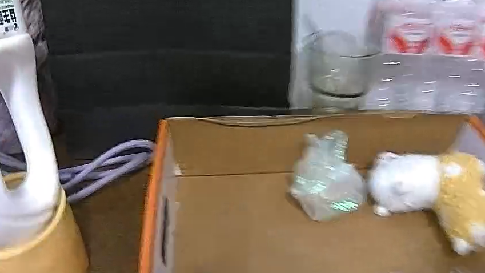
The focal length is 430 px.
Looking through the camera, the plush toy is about 367 millimetres away.
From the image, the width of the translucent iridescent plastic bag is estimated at 60 millimetres.
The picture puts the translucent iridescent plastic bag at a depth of 380 millimetres.
